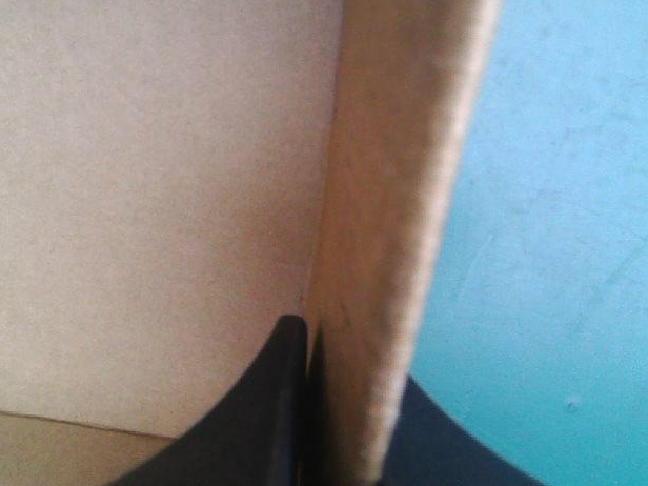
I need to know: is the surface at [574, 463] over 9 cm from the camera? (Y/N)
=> Y.
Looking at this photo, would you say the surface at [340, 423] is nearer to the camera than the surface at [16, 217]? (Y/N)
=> Y.
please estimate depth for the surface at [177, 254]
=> 16.8 cm.
